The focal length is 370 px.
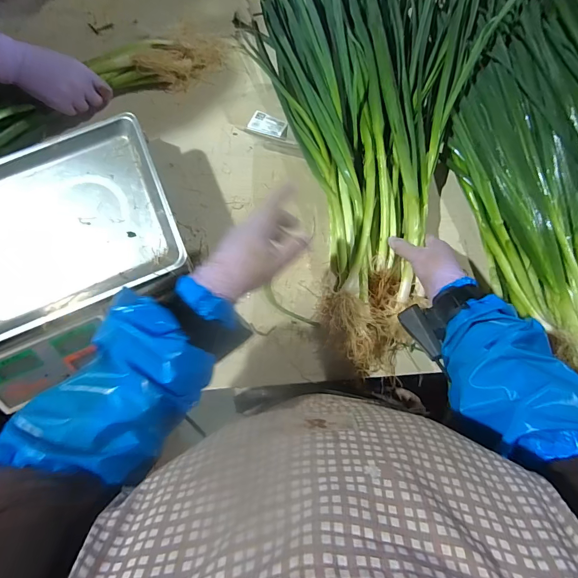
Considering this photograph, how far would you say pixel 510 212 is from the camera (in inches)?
21.03

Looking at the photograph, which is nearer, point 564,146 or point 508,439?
point 508,439

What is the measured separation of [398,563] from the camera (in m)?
0.186

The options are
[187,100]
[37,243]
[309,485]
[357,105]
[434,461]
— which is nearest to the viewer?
[309,485]

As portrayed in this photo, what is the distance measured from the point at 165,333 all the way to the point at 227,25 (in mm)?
611

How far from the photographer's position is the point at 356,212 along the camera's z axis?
542 mm

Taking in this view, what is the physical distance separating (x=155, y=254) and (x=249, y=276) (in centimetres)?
20.5

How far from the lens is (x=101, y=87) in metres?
0.576

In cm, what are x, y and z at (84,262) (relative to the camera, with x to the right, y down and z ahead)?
(-27.8, -4.0, 51.1)

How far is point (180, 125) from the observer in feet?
2.019

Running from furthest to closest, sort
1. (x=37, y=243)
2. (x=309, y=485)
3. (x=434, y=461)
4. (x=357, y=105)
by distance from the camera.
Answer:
(x=357, y=105)
(x=37, y=243)
(x=434, y=461)
(x=309, y=485)

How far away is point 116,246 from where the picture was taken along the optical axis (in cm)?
50.7

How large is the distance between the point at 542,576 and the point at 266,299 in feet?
1.425

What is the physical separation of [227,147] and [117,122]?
171 millimetres

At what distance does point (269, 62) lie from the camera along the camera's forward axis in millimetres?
619

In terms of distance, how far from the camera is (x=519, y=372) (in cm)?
36.1

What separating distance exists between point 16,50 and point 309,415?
24.67 inches

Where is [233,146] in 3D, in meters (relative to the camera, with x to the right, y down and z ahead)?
(-0.093, -0.246, 0.609)

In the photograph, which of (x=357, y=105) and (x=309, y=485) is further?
(x=357, y=105)

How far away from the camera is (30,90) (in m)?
0.535

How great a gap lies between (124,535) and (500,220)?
0.569 meters

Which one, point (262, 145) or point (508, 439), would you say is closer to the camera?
point (508, 439)

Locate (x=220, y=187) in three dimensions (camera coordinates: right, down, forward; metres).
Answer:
(-0.112, -0.170, 0.601)
